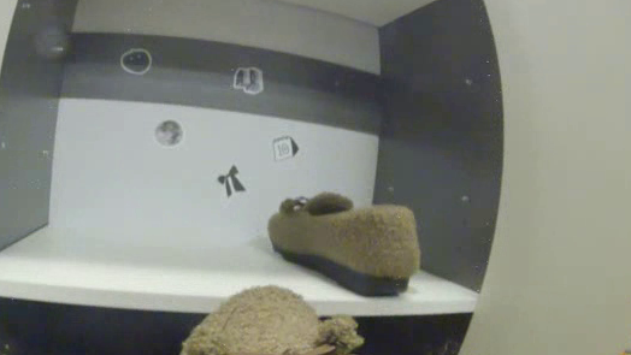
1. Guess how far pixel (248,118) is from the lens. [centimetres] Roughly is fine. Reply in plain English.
Pixel (248,118) has a depth from the camera of 55 cm.
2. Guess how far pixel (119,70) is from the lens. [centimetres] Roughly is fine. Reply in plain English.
Pixel (119,70) has a depth from the camera of 47 cm.
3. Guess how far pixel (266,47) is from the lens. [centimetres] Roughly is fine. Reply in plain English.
Pixel (266,47) has a depth from the camera of 56 cm.
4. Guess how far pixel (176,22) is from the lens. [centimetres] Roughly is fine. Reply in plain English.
Pixel (176,22) has a depth from the camera of 50 cm.
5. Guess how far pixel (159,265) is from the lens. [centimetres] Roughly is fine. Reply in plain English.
Pixel (159,265) has a depth from the camera of 34 cm.
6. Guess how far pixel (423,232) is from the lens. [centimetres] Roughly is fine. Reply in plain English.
Pixel (423,232) has a depth from the camera of 51 cm.
